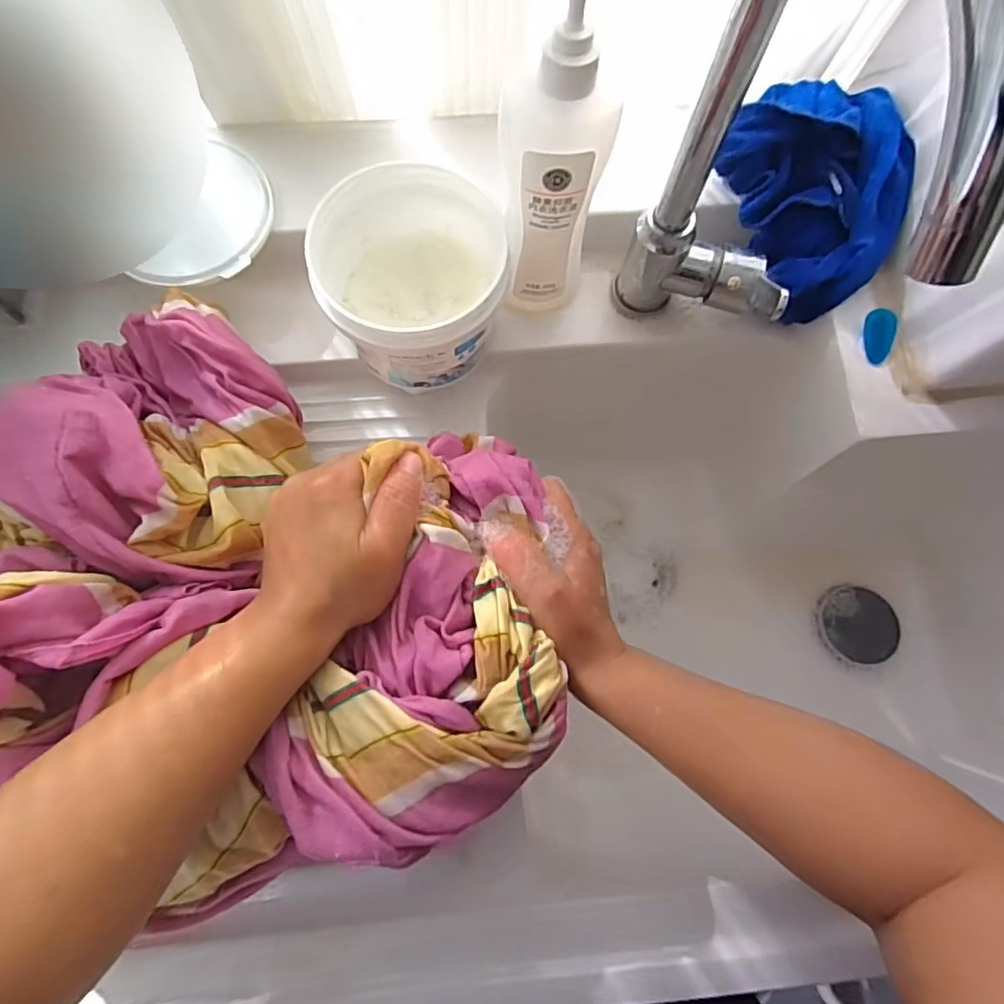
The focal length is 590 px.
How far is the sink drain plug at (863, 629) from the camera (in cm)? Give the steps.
Edges: (816, 624), (900, 624)
Physical size ≈ 8.3 cm
Size in pixels = 900 − 816 = 84 px
Depth = focal length × physical size ÷ size in pixels = 590 × 8.3 ÷ 84 = 58.3 cm
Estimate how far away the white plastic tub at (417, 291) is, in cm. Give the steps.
Edges: (409, 162), (409, 392)
Physical size ≈ 15.7 cm
Size in pixels = 392 − 162 = 230 px
Depth = focal length × physical size ÷ size in pixels = 590 × 15.7 ÷ 230 = 40.3 cm
